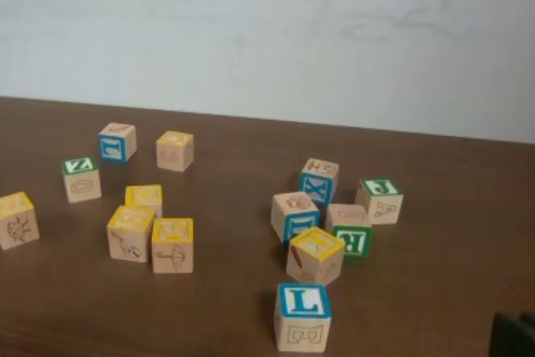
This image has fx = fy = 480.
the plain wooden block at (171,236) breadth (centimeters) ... 3.0
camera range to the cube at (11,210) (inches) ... 15.1
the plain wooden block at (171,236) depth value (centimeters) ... 35.9
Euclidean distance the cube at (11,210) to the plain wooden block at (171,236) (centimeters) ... 13.5
